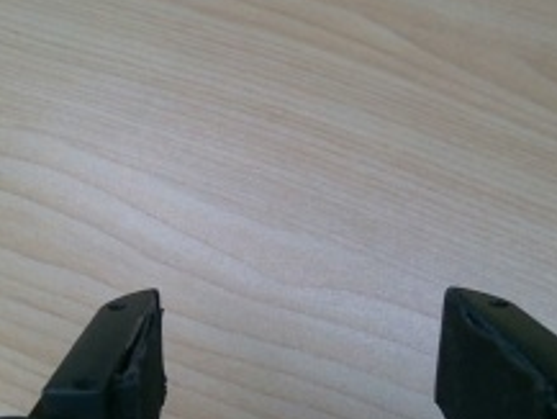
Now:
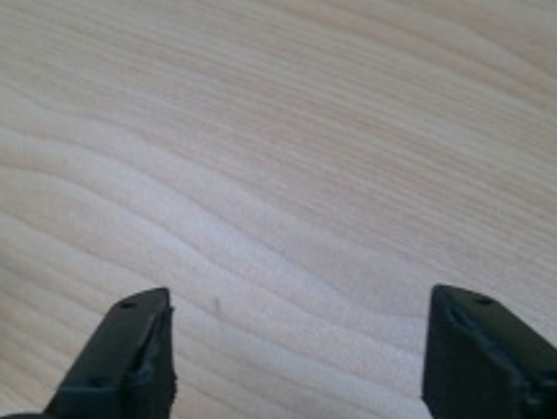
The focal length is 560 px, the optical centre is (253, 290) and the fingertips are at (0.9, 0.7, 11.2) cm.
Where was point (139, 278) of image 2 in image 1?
[82, 277]
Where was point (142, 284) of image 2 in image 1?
[84, 282]
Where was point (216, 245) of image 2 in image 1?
[147, 240]
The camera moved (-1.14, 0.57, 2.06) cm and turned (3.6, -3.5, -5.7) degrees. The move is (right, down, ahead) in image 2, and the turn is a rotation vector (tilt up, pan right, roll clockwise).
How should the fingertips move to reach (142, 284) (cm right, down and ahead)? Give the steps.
In image 1: (84, 282)
Lens distortion: small
Corrected for the turn = (84, 282) rotated by (-3.6, 3.5, 5.7) degrees = (120, 302)
Parallax in x = 120 - 142 = -22 px
Pixels from centre = 120 - 253 = -133 px
Depth = (focal length × move right - pixels from centre × move ahead) / parallax = (560 × (-1.14) - (-133) × 2.06) / (-22) = (-638.4 - (-273.98)) / (-22) = -364.42 / (-22) = 16.6 cm
Right of the camera = (x - centre x) × depth / focal length = (142 - 253) × 16.6 / 560 = -3.3 cm
Down from the camera = (y - centre y) × depth / focal length = (284 - 290) × 16.6 / 560 = -0.2 cm
From the fingertips = (right, down, depth) - fingertips = (-3.3, -0.2, 16.6) - (0.9, 0.7, 11.2) = (-4.2, -0.9, 5.4) cm
Would the fingertips close on that exact spot? no
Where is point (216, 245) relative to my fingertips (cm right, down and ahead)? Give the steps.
In image 1: (147, 240)
Lens distortion: small
Corrected for the turn = (147, 240) rotated by (-3.6, 3.5, 5.7) degrees = (186, 267)
Parallax in x = 186 - 216 = -30 px
Pixels from centre = 186 - 253 = -67 px
Depth = (focal length × move right - pixels from centre × move ahead) / parallax = (560 × (-1.14) - (-67) × 2.06) / (-30) = (-638.4 - (-138.02)) / (-30) = -500.38 / (-30) = 16.7 cm
Right of the camera = (x - centre x) × depth / focal length = (216 - 253) × 16.7 / 560 = -1.1 cm
Down from the camera = (y - centre y) × depth / focal length = (245 - 290) × 16.7 / 560 = -1.3 cm
From the fingertips = (right, down, depth) - fingertips = (-1.1, -1.3, 16.7) - (0.9, 0.7, 11.2) = (-2.0, -2.0, 5.5) cm
Would the fingertips close on that exact spot? no
